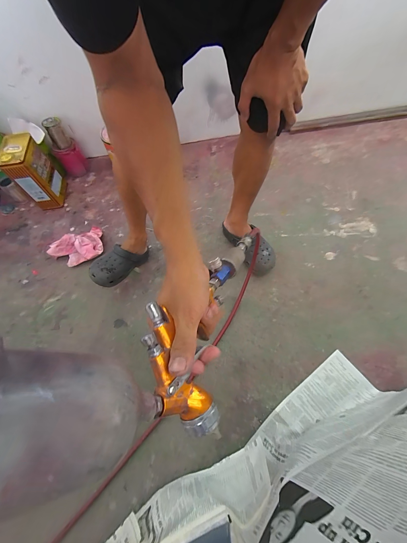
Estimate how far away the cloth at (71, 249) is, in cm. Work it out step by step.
Opposite edges: (46, 253), (101, 240)
True size ≈ 22.6 cm
Size in pixels = √((101 − 46)² + (253 − 240)²) = 57 px
Focal length ≈ 230 px
Distance = focal length × true size / size in pixels = 230 × 22.6 / 57 = 91.2 cm
